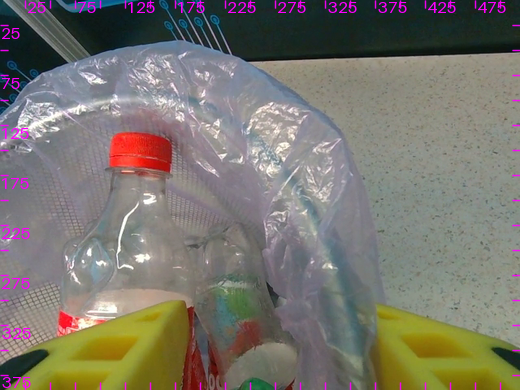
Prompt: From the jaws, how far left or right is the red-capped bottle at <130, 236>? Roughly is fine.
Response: 3 inches to the left.

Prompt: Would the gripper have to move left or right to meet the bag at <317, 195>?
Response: Right.

